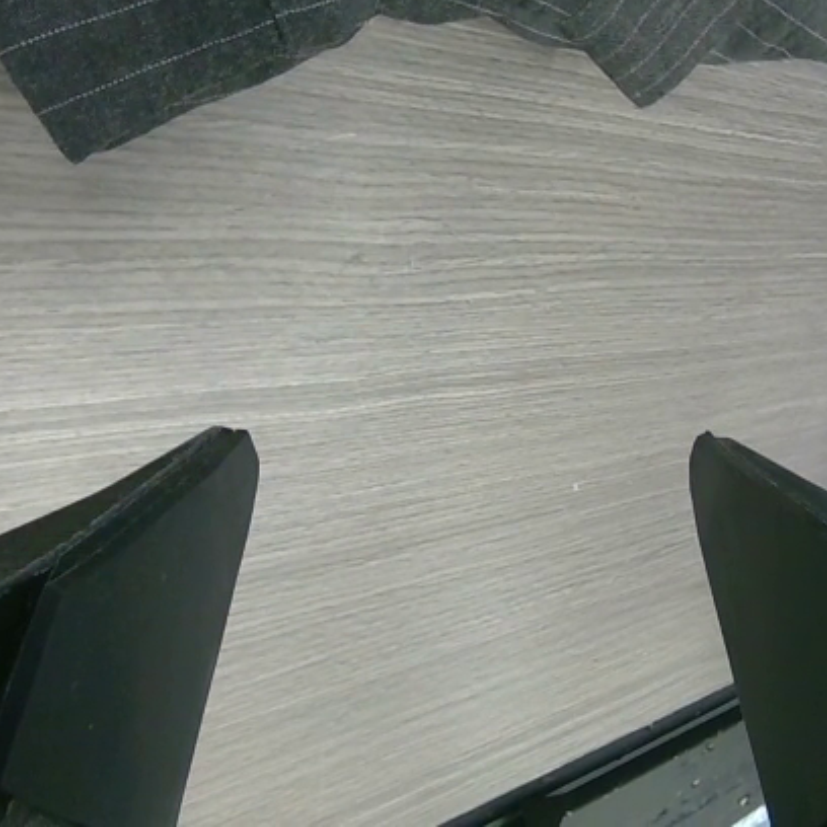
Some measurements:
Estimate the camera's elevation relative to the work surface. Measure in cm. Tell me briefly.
The camera is at 21.4 centimetres.
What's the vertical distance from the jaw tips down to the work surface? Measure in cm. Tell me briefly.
The tips are 10.7 centimetres up.
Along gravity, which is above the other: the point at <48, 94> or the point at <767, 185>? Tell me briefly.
It's the point at <48, 94>.
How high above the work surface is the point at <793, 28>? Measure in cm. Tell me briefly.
Its height is 4.7 centimetres.
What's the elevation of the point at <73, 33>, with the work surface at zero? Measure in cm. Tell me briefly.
Its height is 4.4 centimetres.
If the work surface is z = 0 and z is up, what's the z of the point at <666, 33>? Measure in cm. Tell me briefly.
It's 4.5 centimetres up.
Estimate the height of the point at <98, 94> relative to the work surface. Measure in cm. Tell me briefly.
Its height is 4.6 centimetres.
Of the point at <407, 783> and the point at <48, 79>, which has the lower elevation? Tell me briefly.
The point at <407, 783> is lower.
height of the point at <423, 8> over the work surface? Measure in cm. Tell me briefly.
Its height is 4.0 centimetres.
